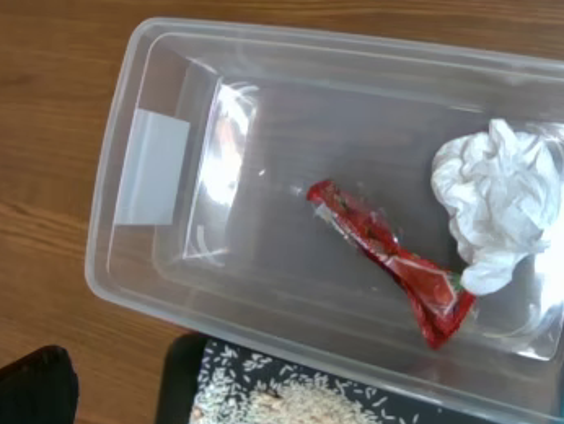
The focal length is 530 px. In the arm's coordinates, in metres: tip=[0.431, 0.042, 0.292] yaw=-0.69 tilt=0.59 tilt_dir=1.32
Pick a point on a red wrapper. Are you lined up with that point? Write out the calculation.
Red wrapper: pixel (439, 300)
Spot straight below the gripper: (439, 268)
Gap right in the picture: about 0.000 m
Gap up in the picture: about -0.022 m
Picture right, in the arm's axes = (cos(yaw), sin(yaw)) = (cos(-0.69), sin(-0.69)) = (0.771, -0.637)
Picture up, in the arm's axes = (-sin(yaw), cos(yaw)) = (0.637, 0.771)
Move = gap right * picture right + gap up * picture up = 0.000 * (0.771, -0.637) + (-0.022) * (0.637, 0.771) = (-0.014, -0.017) m
Target = tip + move = (0.431, 0.042) + (-0.014, -0.017) = (0.417, 0.025) m
Distance to move = sqrt((-0.014)^2 + (-0.017)^2) = 0.022 m
Lined up (within 0.02 m)? 0.022 >= 0.02, so no
